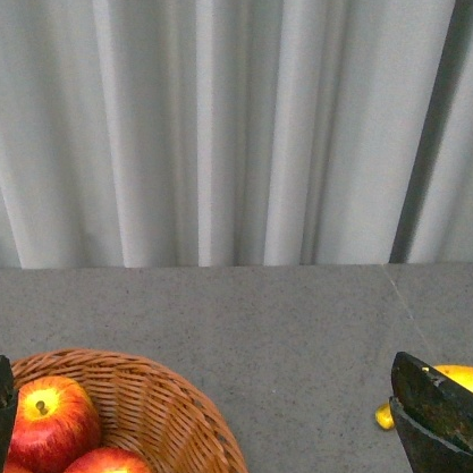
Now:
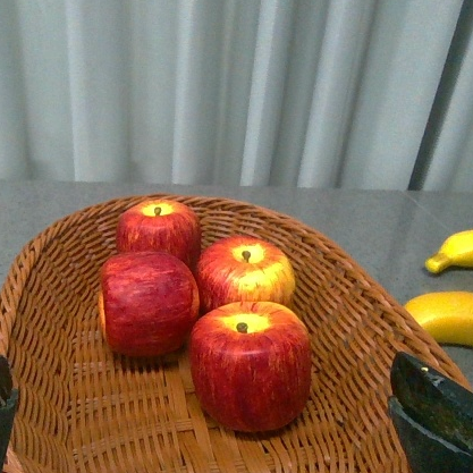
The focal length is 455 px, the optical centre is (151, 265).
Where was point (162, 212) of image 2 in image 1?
[47, 409]
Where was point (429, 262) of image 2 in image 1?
[379, 415]
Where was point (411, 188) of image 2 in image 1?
[393, 261]
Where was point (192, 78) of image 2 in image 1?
[128, 165]
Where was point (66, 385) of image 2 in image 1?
out of view
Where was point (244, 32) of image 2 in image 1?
[184, 109]
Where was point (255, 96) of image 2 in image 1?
[203, 178]
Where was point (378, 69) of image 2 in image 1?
[346, 135]
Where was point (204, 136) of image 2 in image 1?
[153, 219]
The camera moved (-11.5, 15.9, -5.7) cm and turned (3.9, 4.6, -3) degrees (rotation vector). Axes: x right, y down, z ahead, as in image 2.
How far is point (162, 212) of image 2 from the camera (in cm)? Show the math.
Same point in image 1: (47, 409)
Lens distortion: small
Without the rotation = (47, 409) rotated by (-3.9, -4.6, 3) degrees = (-4, 441)
Disparity in y = 441 - 212 = 229 px
Pixels from centre = 441 - 265 = 176 px
Depth = (focal length · move down - pixels from centre · move ahead) / disparity = (455 · 15.9 - 176 · (-5.7)) / 229 = (7234.5 - (-1003.2)) / 229 = 8237.7 / 229 = 36.0 cm
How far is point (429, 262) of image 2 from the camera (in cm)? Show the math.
Same point in image 1: (379, 415)
Lens distortion: small
Without the rotation = (379, 415) rotated by (-3.9, -4.6, 3) degrees = (331, 455)
Disparity in y = 455 - 262 = 193 px
Pixels from centre = 455 - 265 = 190 px
Depth = (focal length · move down - pixels from centre · move ahead) / disparity = (455 · 15.9 - 190 · (-5.7)) / 193 = (7234.5 - (-1083)) / 193 = 8317.5 / 193 = 43.1 cm
